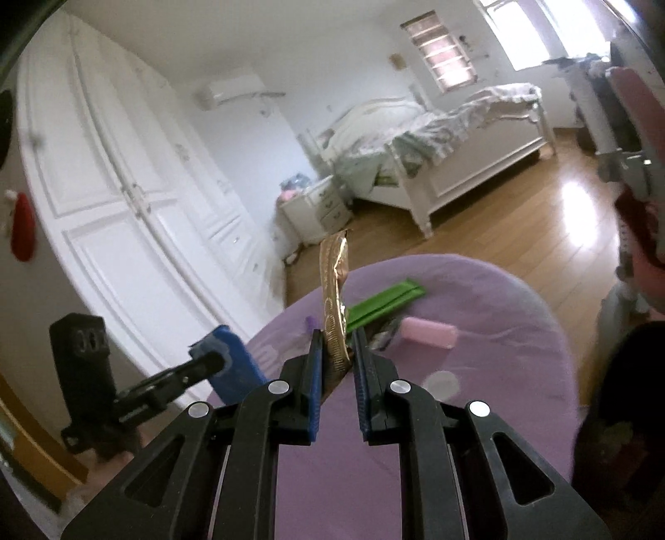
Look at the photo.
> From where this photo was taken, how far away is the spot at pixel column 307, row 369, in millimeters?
85 millimeters
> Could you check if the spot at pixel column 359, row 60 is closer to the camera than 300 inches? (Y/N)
Y
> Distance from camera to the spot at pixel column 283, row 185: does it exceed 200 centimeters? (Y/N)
Y
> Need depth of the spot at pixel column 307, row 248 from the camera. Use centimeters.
297.4 centimeters
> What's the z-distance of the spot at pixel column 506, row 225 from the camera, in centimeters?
131.3 centimeters
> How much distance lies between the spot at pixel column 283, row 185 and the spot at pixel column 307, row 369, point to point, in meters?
3.133 meters
